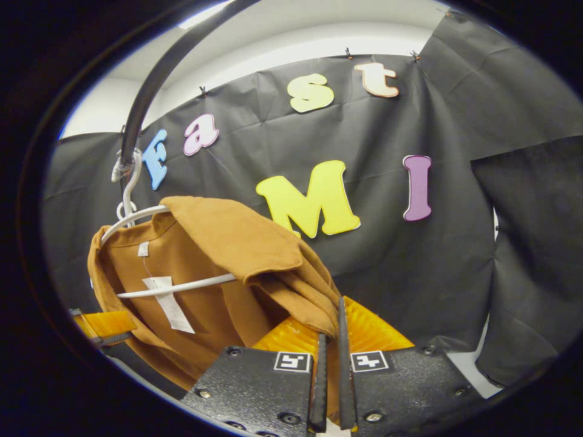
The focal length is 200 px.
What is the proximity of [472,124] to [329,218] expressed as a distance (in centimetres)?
75.5

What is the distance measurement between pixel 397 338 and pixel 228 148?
88.1cm

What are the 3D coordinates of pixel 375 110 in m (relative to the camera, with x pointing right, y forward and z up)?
(0.313, 0.635, 0.514)

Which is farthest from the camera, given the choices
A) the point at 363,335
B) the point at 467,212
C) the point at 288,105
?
the point at 288,105

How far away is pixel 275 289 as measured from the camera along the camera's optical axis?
0.395ft

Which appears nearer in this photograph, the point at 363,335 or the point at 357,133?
the point at 363,335

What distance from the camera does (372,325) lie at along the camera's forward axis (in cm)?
8.6

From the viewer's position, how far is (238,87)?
764mm

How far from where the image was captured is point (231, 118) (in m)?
0.767

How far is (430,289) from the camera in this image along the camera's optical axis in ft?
2.201

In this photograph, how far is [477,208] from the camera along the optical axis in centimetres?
51.8

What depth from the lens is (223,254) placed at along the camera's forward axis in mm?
130

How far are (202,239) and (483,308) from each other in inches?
46.62

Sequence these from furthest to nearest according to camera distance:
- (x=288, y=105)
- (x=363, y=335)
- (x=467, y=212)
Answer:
1. (x=288, y=105)
2. (x=467, y=212)
3. (x=363, y=335)

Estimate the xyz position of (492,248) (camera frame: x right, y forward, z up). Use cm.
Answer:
(84.6, 49.0, -14.5)

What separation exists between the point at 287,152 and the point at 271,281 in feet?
2.273

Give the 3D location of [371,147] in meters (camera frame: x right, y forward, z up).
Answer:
(0.297, 0.664, 0.319)

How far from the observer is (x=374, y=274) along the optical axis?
0.712 metres

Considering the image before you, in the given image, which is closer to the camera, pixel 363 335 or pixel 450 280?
pixel 363 335

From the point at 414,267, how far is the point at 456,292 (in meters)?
0.314

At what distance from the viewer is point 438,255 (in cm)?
63.7

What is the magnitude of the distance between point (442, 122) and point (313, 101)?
57.9 centimetres
